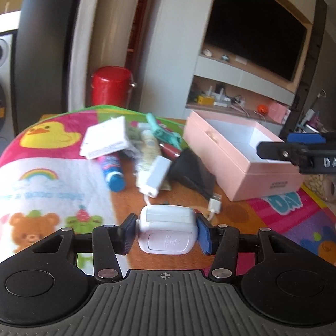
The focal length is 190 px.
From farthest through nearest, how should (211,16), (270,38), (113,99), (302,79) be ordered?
1. (302,79)
2. (270,38)
3. (211,16)
4. (113,99)

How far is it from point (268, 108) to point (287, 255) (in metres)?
3.025

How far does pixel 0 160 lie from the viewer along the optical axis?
25.2 cm

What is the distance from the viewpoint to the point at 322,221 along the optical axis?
0.911 ft

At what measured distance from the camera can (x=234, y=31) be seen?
62.39 inches

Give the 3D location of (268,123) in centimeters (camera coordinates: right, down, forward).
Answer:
(140.0, -61.7, 238.2)

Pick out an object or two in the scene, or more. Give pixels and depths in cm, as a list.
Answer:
- open pink box (242, 155): 25.6 cm
- mat (42, 186): 20.6 cm
- white charger block (167, 230): 11.7 cm
- red bin (111, 86): 102.9 cm
- USB plug (214, 205): 24.5 cm

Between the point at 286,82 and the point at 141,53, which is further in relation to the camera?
the point at 286,82

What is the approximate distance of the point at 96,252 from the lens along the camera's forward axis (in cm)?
7.1

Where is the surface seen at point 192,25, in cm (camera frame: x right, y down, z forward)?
(22.4, -125.8, 135.9)

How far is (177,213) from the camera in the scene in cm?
12.6

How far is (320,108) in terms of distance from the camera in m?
2.856

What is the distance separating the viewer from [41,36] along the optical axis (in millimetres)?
713

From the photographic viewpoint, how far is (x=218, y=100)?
7.180 feet

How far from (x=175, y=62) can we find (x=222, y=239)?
1.748m

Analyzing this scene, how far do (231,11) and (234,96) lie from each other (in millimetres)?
1145

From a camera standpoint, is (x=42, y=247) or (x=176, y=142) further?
(x=176, y=142)

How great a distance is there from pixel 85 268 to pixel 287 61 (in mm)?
2977
